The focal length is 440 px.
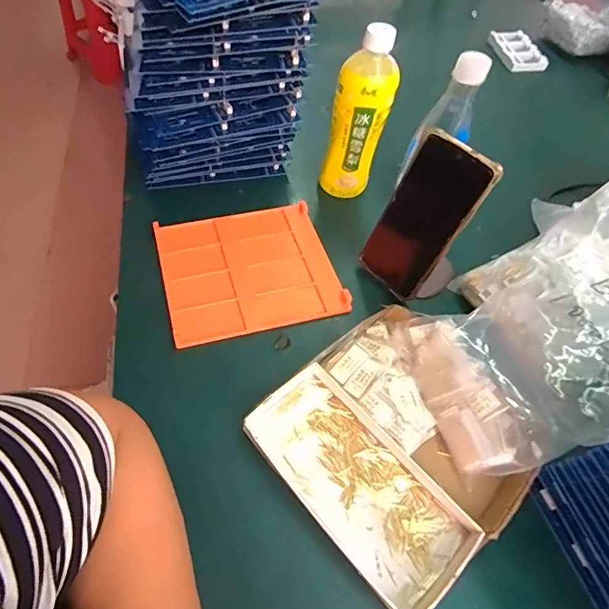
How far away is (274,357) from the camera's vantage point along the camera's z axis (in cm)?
45.5

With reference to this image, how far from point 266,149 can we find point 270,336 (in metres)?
0.267

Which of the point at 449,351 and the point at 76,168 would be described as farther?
the point at 76,168

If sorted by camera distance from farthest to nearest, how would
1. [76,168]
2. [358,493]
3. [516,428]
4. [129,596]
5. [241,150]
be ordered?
[76,168] > [241,150] > [516,428] > [358,493] > [129,596]

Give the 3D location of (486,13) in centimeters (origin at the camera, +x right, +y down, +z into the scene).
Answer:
(41.7, -68.3, 104.9)

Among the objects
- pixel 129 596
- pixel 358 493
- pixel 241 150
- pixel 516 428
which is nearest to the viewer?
pixel 129 596

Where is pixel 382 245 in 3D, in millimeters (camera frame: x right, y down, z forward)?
(96, -77, 582)

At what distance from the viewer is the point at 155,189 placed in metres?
0.566

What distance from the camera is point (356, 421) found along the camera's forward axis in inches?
17.01

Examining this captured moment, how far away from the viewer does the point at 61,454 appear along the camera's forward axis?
0.735 ft

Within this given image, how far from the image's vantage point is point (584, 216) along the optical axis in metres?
0.497

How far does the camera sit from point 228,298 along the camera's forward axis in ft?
1.590

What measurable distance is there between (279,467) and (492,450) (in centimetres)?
18.2

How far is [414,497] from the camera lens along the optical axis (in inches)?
15.85

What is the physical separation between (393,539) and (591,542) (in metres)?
0.144

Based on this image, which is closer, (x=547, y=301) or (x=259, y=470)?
(x=259, y=470)

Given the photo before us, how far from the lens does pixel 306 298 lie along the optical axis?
1.631ft

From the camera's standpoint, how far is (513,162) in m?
0.892

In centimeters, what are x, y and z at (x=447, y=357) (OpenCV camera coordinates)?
(12.9, 4.8, 43.6)

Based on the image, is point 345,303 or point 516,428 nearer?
point 516,428

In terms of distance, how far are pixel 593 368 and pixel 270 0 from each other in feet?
1.527

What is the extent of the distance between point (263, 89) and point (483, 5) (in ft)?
2.784

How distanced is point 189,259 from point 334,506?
0.298 m
